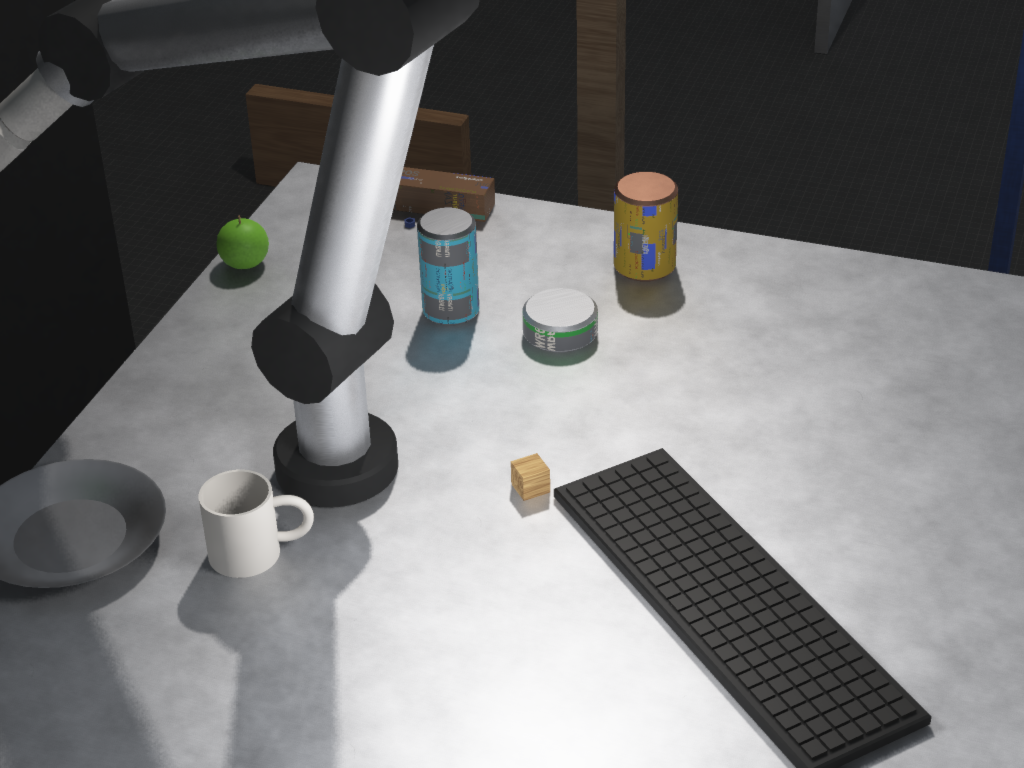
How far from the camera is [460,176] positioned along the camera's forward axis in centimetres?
234.5

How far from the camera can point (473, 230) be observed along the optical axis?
209.4 centimetres

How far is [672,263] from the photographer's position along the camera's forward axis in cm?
221.4

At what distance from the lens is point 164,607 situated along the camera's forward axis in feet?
5.862

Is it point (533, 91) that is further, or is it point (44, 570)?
point (533, 91)

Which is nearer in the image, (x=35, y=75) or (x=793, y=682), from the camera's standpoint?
(x=793, y=682)

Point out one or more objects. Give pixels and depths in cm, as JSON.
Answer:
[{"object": "plate", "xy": [76, 522], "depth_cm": 188.4}]

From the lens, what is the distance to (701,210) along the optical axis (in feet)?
13.594

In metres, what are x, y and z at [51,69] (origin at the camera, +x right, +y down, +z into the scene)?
(-0.478, -0.326, 1.954)

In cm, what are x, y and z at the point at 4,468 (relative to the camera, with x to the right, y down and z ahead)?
(-67.2, 11.2, 249.1)

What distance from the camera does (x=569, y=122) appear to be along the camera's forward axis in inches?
176.37

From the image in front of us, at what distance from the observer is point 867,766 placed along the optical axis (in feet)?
5.267

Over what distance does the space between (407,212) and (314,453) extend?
1.790 ft

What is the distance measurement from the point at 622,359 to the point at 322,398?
0.414 metres

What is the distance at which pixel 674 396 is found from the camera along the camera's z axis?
203.3 cm

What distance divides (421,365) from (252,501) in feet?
1.047

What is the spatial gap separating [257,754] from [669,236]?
842mm
